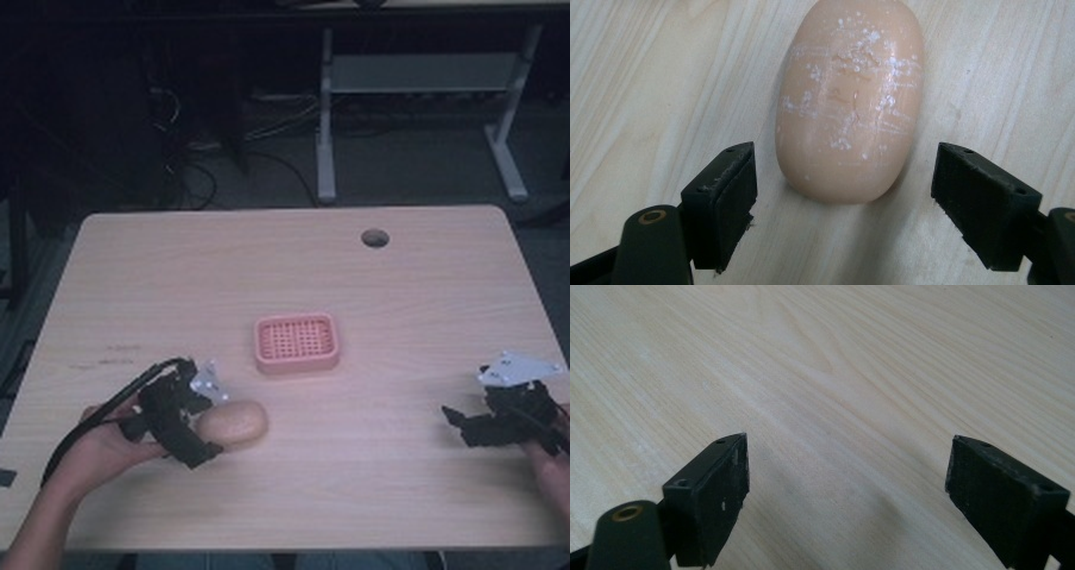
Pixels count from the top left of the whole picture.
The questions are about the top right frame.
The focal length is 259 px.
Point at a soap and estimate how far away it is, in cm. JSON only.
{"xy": [850, 98], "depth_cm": 9.7}
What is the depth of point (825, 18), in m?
0.104
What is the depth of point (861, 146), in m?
0.096
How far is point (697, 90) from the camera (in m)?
0.131
